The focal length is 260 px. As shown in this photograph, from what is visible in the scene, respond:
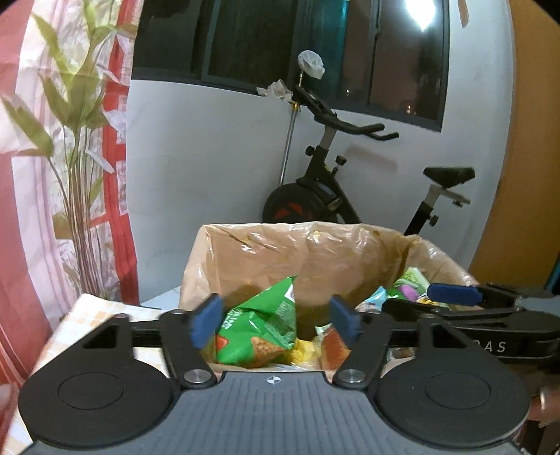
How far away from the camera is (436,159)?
1.113 meters

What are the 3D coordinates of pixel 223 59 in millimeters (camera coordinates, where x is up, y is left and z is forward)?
(950, 275, 1143)

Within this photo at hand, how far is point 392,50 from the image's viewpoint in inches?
45.33

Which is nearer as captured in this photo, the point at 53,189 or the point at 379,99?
the point at 53,189

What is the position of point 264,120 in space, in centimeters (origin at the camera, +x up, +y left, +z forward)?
(66.1, 6.0, 138.0)

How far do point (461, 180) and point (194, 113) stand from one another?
115.8cm

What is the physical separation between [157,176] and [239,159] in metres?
0.494

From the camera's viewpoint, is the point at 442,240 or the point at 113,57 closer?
the point at 113,57

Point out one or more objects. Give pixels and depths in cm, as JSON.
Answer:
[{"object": "green snack bag", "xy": [258, 329], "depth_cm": 24.4}, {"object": "plastic-lined cardboard box", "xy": [308, 255], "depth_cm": 31.9}, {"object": "exercise bike", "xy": [325, 196], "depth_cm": 125.4}]

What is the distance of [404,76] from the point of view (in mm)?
1159

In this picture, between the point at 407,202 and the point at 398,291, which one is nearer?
the point at 398,291

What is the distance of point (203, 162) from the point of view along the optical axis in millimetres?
1143

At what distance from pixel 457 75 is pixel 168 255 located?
1.730 m

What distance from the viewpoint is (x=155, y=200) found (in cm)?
100.1

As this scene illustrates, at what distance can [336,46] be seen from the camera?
140.9 centimetres

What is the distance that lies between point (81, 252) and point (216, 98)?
943mm

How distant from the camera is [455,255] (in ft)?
3.678

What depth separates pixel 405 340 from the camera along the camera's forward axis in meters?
0.084
